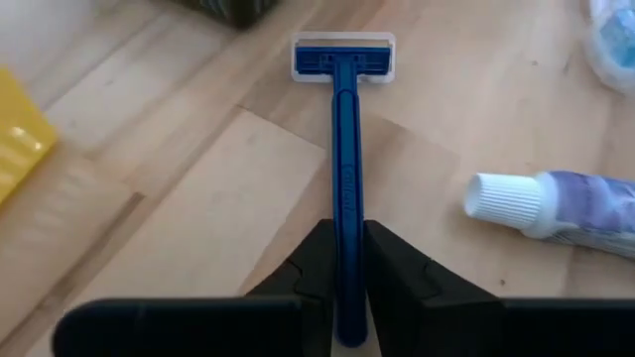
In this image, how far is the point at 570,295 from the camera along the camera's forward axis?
10.6 centimetres

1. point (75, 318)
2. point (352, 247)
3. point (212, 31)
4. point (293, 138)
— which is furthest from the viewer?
point (212, 31)

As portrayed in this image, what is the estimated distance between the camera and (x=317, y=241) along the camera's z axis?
0.289 ft

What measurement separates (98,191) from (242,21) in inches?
3.72

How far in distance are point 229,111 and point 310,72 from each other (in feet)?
0.125

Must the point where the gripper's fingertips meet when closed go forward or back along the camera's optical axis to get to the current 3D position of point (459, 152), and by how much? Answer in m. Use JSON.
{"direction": "forward", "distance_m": 0.019}

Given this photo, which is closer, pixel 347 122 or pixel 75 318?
pixel 75 318

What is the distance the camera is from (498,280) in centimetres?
10.8

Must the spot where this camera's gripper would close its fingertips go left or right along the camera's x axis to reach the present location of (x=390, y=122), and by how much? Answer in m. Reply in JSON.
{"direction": "right", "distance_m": 0.019}

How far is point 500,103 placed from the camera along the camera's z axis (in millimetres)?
140

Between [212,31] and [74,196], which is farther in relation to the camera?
[212,31]

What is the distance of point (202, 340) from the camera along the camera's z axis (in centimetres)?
3.5

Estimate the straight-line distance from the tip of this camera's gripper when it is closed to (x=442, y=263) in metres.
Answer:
0.033

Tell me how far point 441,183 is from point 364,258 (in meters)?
0.046

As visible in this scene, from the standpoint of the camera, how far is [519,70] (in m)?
0.148

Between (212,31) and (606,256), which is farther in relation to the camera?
(212,31)

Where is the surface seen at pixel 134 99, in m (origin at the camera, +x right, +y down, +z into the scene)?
(-0.079, -0.035, 0.136)

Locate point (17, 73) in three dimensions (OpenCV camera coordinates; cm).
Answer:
(-13.4, -4.8, 14.1)

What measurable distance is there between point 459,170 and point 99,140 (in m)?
0.143

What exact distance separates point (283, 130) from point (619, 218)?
11.5 cm

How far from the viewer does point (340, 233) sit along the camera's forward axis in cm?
10.4

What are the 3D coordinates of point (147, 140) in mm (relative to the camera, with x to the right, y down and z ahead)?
(-69, -16, 128)

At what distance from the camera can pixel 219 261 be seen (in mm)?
109

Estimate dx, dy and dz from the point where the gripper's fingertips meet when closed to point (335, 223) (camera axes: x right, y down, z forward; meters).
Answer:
(-0.005, -0.005, -0.003)

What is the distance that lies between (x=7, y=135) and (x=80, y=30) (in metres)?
0.078

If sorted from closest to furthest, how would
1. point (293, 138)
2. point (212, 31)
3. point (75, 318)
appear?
point (75, 318) < point (293, 138) < point (212, 31)

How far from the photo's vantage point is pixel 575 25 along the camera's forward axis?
16.2 centimetres
